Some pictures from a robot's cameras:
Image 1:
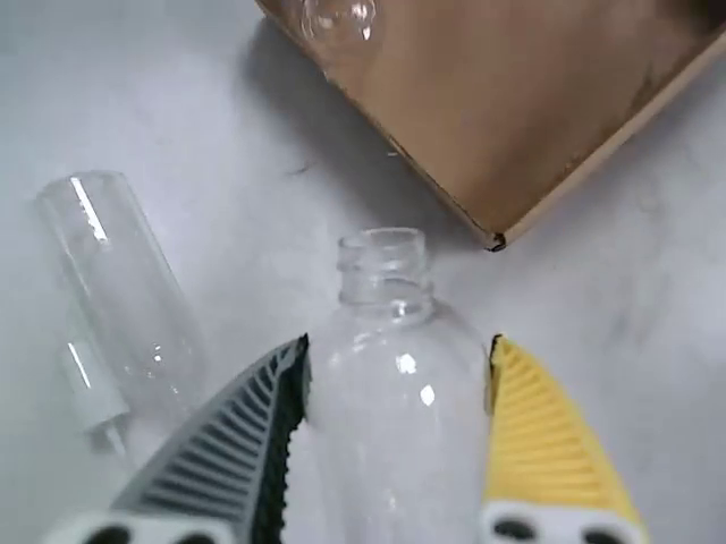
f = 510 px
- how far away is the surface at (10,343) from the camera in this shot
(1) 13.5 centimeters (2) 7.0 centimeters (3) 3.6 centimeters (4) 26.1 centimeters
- (4)
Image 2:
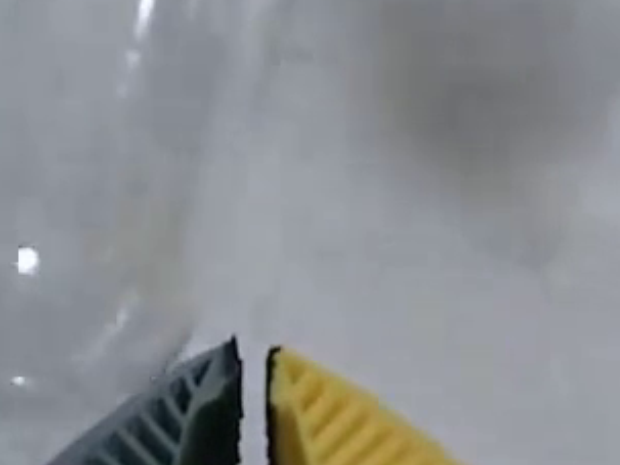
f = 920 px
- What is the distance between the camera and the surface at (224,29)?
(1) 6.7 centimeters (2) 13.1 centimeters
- (2)
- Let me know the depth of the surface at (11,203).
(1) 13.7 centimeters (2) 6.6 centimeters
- (1)
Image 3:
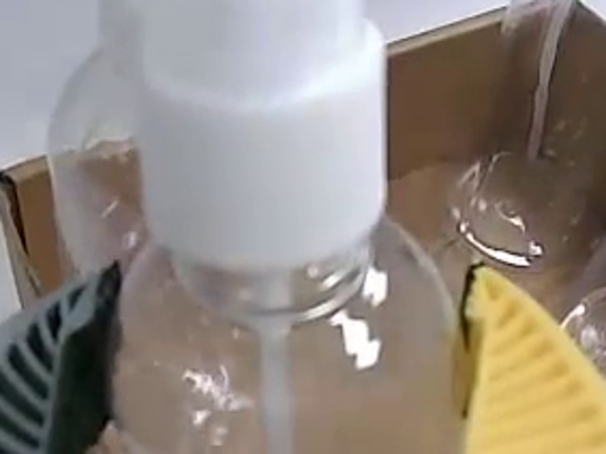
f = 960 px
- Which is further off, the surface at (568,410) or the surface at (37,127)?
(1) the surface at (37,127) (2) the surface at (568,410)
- (1)
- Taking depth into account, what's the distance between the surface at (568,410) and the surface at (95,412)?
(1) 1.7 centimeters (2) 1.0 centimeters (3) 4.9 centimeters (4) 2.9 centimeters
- (3)
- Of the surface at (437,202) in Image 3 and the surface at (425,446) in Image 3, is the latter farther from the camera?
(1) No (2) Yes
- (1)
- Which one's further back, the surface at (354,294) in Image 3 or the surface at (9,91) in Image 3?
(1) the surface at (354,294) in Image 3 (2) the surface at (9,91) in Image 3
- (2)
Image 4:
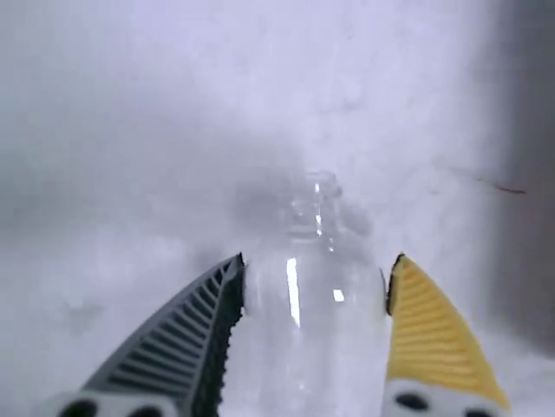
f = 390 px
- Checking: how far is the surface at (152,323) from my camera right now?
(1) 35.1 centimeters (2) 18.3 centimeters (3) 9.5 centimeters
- (3)
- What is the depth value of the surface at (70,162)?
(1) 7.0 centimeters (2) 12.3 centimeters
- (2)
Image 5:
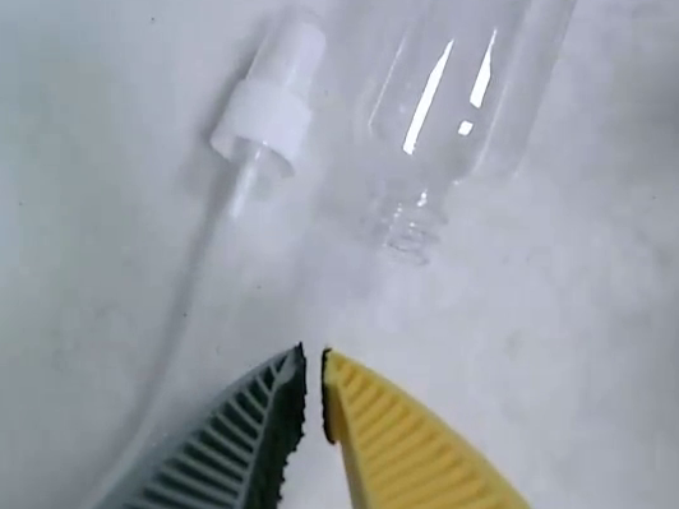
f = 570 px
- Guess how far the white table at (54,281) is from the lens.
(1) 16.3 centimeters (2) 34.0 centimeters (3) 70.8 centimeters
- (1)
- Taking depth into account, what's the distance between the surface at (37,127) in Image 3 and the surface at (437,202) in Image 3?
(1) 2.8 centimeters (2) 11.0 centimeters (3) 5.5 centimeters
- (2)
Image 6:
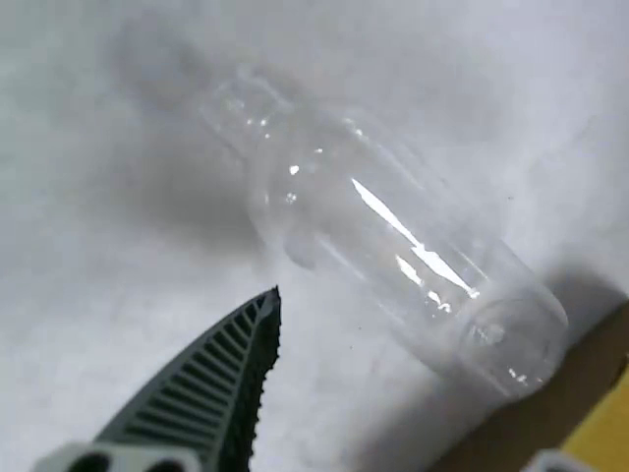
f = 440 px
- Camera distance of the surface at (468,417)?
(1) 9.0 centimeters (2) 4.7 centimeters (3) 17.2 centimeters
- (3)
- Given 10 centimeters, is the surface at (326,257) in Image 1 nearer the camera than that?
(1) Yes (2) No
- (2)
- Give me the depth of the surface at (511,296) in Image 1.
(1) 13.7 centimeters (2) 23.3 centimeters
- (2)
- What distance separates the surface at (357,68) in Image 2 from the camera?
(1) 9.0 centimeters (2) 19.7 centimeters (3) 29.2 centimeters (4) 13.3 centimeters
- (4)
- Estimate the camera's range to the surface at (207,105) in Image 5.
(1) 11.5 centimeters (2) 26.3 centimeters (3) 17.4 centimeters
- (3)
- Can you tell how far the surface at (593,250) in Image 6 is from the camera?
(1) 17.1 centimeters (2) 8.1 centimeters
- (1)
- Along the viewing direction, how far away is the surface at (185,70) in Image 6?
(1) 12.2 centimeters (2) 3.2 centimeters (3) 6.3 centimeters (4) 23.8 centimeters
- (1)
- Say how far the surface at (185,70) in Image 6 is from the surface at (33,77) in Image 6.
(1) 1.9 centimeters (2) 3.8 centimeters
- (2)
